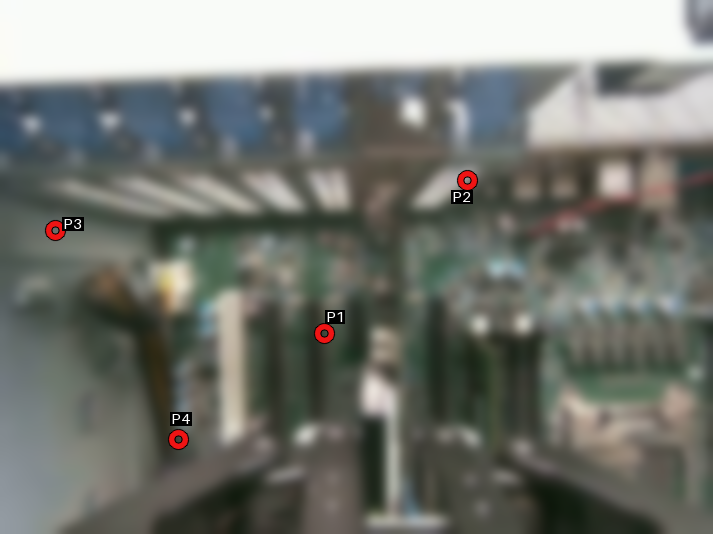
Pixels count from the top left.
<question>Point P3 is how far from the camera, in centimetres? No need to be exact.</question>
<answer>15</answer>
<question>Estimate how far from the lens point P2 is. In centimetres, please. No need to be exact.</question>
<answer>15</answer>
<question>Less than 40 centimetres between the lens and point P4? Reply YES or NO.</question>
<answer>YES</answer>
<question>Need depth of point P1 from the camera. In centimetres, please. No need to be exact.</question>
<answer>22</answer>
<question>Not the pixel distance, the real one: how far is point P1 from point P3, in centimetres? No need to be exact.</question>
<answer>12</answer>
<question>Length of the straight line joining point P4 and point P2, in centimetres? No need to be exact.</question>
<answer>19</answer>
